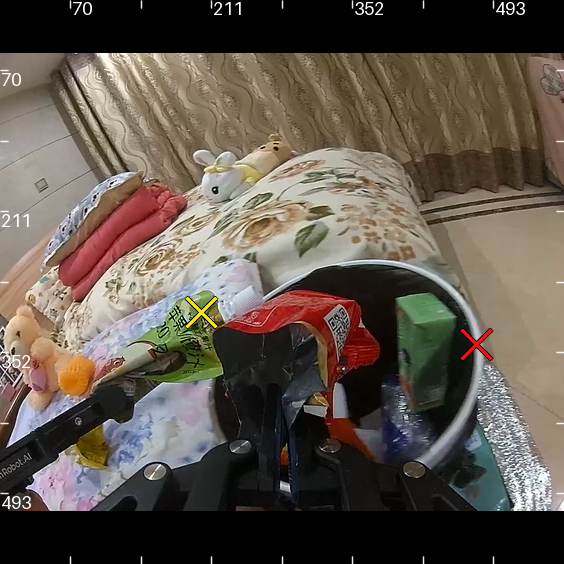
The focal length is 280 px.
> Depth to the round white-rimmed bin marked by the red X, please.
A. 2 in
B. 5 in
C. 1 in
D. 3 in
B. 5 in
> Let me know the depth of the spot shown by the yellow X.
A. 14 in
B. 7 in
B. 7 in
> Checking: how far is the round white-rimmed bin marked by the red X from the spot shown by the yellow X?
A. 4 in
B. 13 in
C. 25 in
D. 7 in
D. 7 in
